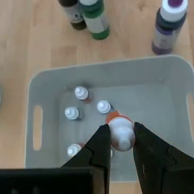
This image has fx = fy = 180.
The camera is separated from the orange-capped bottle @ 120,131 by 9 centimetres.
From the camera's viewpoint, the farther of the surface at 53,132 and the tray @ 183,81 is the surface at 53,132.
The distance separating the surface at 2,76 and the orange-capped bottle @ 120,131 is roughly 30 centimetres.
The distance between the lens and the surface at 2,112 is 31 centimetres.
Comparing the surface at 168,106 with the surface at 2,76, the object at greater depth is the surface at 2,76.
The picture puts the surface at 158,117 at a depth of 25 centimetres.
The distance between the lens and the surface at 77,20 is 29 centimetres.
